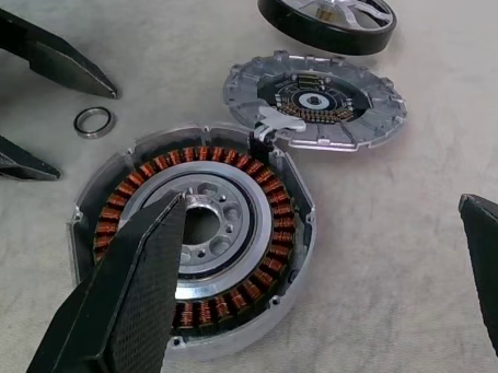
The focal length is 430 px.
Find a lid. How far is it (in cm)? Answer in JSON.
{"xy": [350, 107], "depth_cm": 21.9}
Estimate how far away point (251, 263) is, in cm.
15.3
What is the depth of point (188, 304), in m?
0.145
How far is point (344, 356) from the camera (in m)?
0.151
